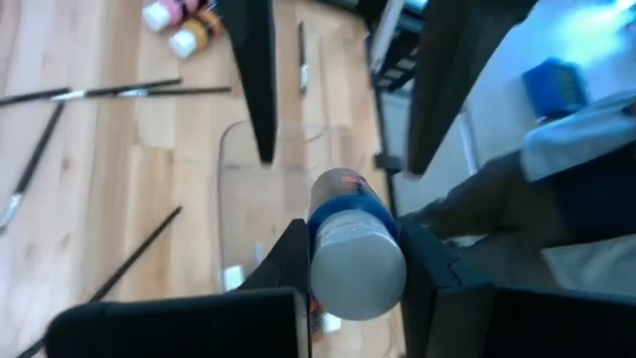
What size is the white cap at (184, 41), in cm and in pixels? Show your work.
Actual span ≈ 3.2 cm
Edge pixels: (174, 52), (193, 34)
Apparent span = √((193 − 174)² + (52 − 34)²) = 26 px
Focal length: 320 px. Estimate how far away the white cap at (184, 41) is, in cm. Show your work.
Depth = focal length × actual span ÷ apparent span = 320 × 3.2 ÷ 26 = 39.4 cm
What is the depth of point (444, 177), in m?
1.873
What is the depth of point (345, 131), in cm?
51.4
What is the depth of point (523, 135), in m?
2.385
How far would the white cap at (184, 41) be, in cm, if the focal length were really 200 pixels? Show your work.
Depth = focal length × actual span ÷ apparent span = 200 × 3.2 ÷ 26 = 24.6 cm
